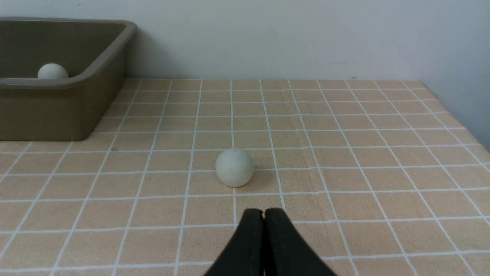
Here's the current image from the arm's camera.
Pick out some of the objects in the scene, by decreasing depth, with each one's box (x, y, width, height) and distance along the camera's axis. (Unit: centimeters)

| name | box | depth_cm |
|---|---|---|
| brown bin | [0, 18, 136, 123] | 52.1 |
| white ball | [38, 63, 31, 17] | 48.1 |
| white ball | [216, 148, 38, 39] | 33.7 |

